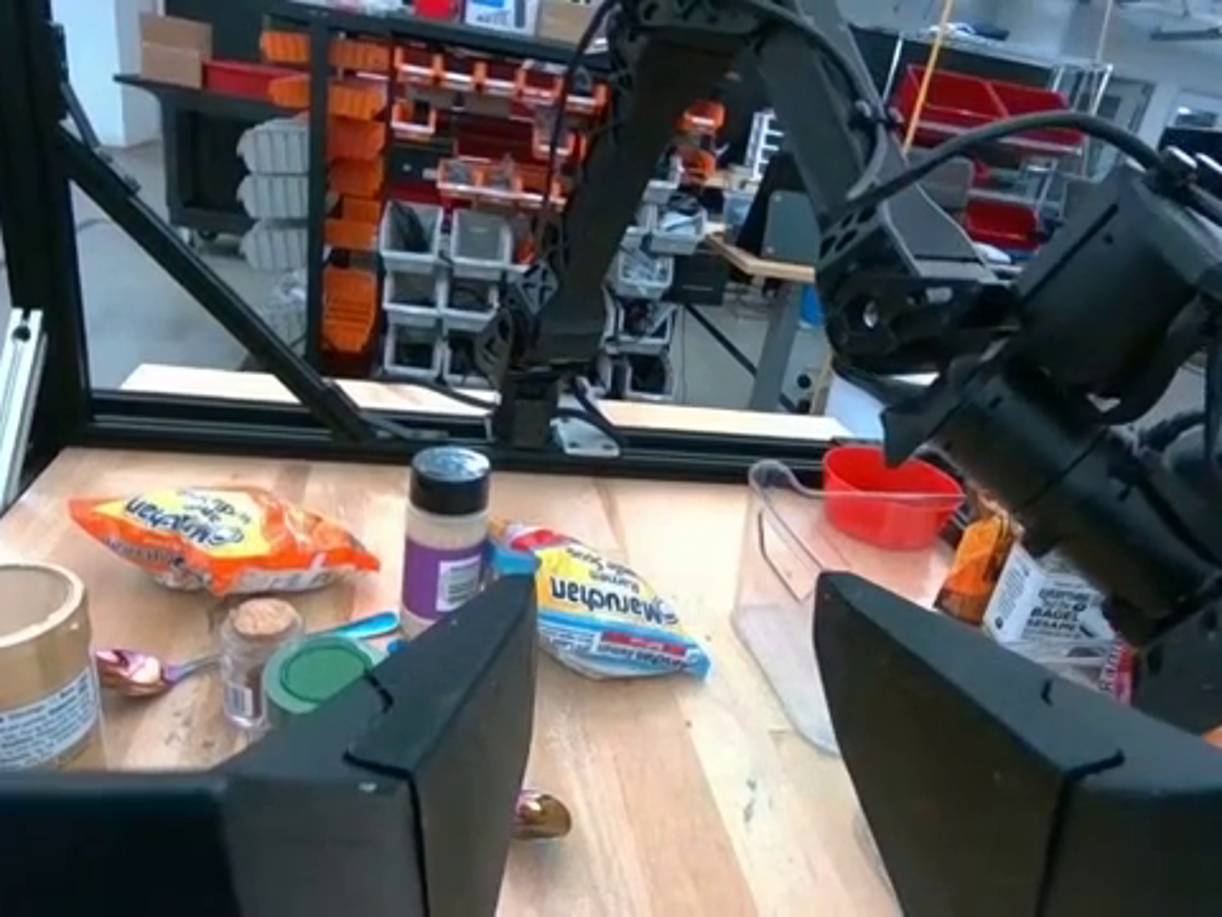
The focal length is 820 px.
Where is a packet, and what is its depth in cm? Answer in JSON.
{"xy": [609, 627], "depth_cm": 45.5}
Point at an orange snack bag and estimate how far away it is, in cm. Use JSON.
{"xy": [220, 538], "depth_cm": 45.8}
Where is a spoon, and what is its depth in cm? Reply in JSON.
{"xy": [136, 673], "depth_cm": 40.8}
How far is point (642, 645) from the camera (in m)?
0.465
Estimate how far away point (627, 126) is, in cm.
52.9
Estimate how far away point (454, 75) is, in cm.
225.2
